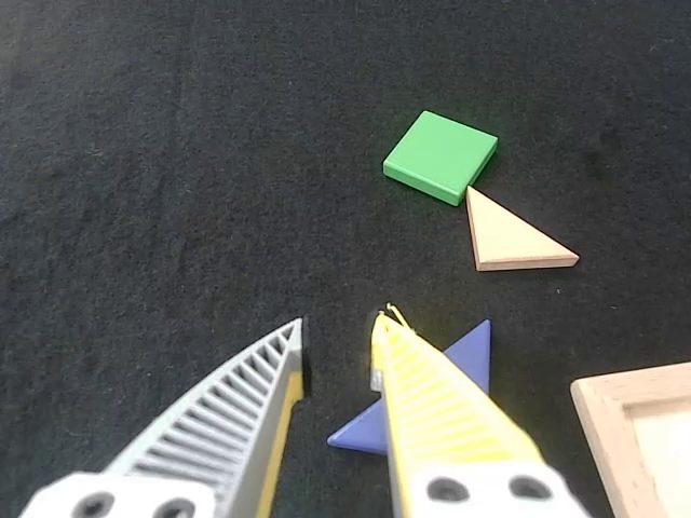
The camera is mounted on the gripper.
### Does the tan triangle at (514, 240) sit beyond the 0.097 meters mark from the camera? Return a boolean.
True

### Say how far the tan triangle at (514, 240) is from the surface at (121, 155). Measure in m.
Looks like 0.178 meters.

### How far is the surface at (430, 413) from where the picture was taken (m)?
Roughly 0.097 meters from the viewpoint.

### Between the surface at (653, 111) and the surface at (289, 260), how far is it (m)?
I'd say 0.168 meters.

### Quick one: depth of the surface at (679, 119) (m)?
Maybe 0.208 meters.

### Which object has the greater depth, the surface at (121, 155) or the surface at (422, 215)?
The surface at (121, 155) is further.

